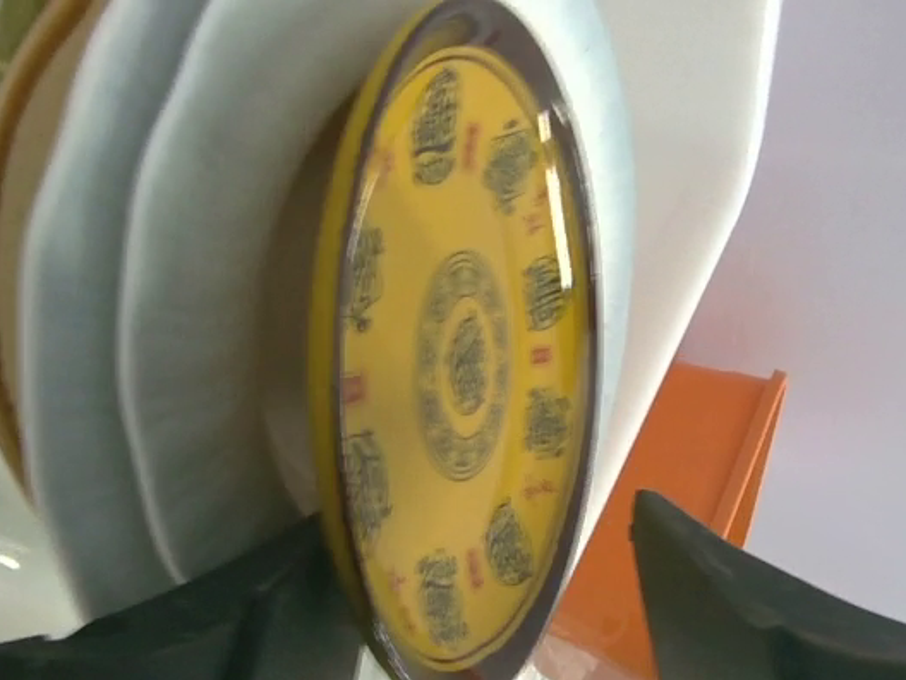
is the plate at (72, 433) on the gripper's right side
nope

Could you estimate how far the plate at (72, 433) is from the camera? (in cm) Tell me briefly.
Looks like 8.9 cm.

